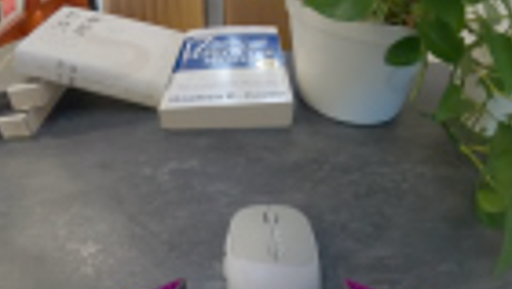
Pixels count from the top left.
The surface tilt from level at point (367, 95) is 85°.
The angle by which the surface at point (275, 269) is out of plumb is 85°.
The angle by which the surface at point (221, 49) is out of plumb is 89°.
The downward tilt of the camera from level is 43°.
